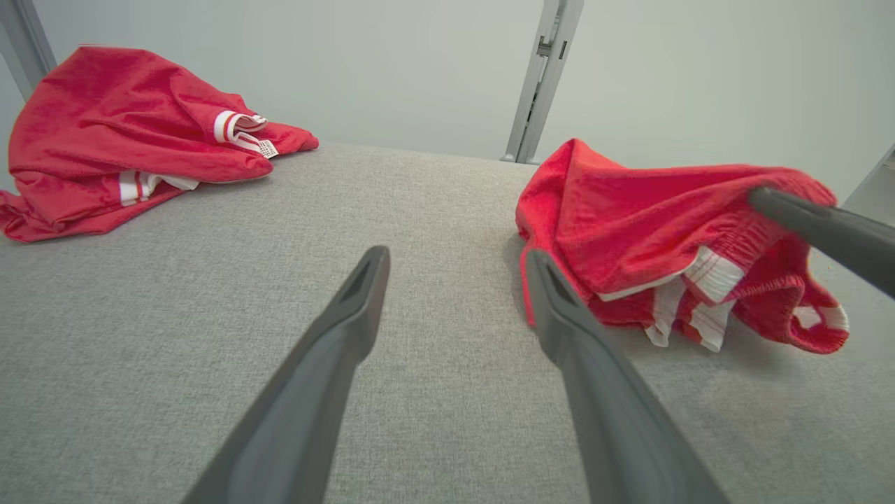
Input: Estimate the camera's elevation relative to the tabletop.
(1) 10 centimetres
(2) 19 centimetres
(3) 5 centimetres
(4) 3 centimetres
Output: 2
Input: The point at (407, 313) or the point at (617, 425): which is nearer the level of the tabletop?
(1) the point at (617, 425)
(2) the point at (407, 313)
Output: 2
